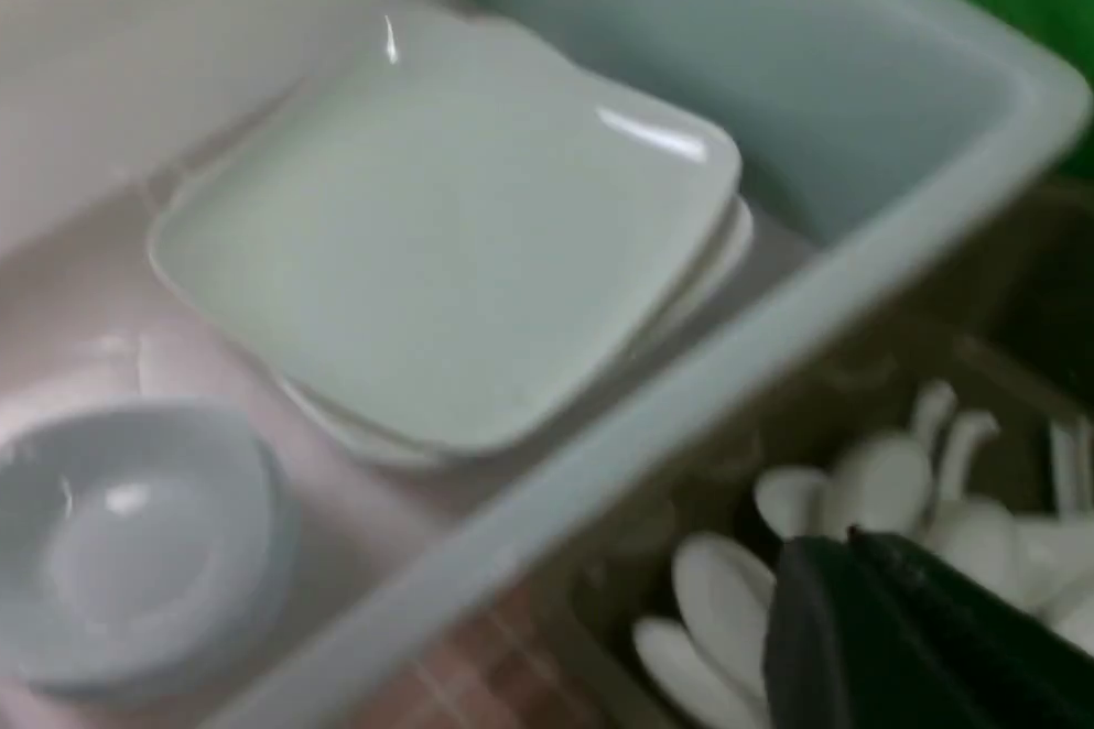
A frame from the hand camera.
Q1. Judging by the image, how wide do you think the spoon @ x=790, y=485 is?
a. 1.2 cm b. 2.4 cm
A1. b. 2.4 cm

